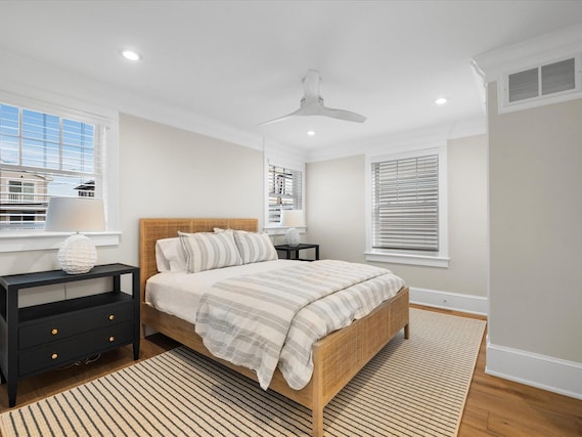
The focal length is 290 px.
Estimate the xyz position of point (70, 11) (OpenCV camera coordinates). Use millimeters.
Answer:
(-1421, -1332, 1936)

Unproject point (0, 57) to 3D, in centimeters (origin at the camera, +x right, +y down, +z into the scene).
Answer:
(-229, -127, 239)

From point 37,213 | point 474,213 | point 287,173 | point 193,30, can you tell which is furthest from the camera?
point 287,173

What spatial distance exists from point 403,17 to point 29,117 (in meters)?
3.10

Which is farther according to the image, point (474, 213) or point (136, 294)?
point (474, 213)

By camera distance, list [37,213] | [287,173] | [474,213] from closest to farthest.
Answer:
[37,213] < [474,213] < [287,173]

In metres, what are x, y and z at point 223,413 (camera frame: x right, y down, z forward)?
(-0.44, 1.28, 1.94)

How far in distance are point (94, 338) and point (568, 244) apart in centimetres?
375

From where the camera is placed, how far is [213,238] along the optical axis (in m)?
3.38

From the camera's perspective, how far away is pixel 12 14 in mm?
1978

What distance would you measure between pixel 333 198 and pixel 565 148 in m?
3.42

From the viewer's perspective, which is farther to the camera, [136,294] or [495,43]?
[136,294]

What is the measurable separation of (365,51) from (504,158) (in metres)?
1.43

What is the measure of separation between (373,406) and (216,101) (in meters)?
3.28

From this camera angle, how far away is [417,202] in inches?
174

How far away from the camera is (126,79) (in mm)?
2845

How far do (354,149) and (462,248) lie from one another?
229 cm

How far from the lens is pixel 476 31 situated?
2.07 metres

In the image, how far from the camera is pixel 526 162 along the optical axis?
7.46 ft

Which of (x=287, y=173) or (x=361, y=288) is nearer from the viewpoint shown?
(x=361, y=288)

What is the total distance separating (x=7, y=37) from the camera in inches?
87.7

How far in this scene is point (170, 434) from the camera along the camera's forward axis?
175 centimetres

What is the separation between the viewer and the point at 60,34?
2.18 m
